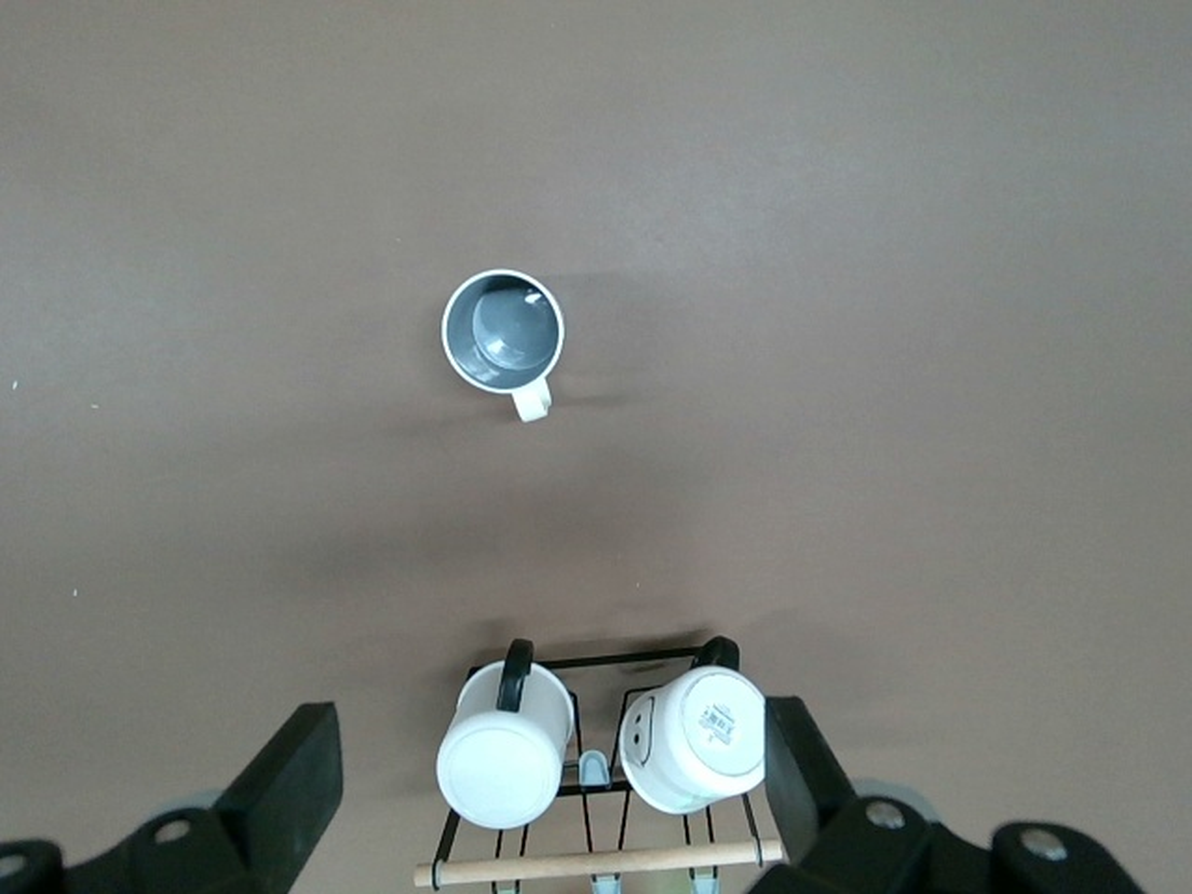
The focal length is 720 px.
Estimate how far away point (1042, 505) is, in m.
0.597
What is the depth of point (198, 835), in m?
0.103
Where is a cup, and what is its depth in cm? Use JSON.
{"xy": [503, 749], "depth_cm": 48.9}
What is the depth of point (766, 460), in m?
0.593
